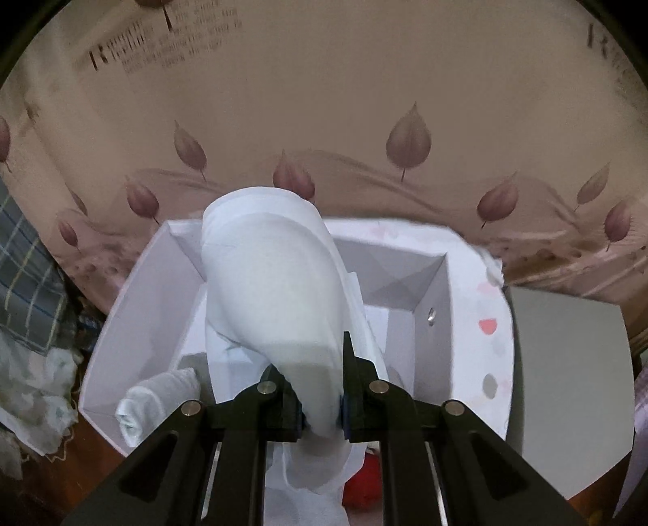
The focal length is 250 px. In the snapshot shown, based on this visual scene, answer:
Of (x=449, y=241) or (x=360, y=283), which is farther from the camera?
(x=449, y=241)

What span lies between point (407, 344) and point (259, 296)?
0.712 feet

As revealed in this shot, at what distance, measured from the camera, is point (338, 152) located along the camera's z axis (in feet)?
0.92

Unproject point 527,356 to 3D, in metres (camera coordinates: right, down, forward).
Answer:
(0.310, 0.124, 0.269)

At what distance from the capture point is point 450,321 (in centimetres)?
17.1

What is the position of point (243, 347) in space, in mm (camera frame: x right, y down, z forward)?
(-38, 35, 111)

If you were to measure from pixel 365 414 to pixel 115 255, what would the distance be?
61.1cm

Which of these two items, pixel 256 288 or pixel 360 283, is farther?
pixel 360 283

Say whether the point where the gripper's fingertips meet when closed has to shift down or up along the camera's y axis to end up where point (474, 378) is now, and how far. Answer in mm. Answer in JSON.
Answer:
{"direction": "down", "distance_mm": 84}

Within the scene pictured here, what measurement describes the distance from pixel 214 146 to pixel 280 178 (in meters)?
0.10

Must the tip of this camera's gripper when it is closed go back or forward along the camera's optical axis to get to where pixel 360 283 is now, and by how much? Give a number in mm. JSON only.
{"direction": "forward", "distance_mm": 133}

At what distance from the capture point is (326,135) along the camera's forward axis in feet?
0.86

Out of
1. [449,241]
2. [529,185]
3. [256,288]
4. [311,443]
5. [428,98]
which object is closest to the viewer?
[311,443]

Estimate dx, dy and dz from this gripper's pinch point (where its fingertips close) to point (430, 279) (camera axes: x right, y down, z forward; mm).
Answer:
(106, -32, 104)

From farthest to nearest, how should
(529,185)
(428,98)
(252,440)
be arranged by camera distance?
(529,185) → (428,98) → (252,440)

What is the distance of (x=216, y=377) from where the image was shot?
0.11 meters

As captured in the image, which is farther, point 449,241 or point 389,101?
point 449,241

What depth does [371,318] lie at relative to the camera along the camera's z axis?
0.29 metres

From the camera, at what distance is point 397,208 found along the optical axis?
13.91 inches

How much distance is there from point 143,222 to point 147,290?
10.43 inches

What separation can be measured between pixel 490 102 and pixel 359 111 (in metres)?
0.15

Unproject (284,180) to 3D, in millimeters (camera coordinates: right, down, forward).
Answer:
(-54, -132, 329)

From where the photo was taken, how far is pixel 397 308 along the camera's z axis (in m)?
0.29

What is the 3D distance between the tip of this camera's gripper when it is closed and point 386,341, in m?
0.16

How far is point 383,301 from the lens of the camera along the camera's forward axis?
0.28 m

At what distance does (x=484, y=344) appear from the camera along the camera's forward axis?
258 mm

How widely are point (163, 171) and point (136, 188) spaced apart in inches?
2.91
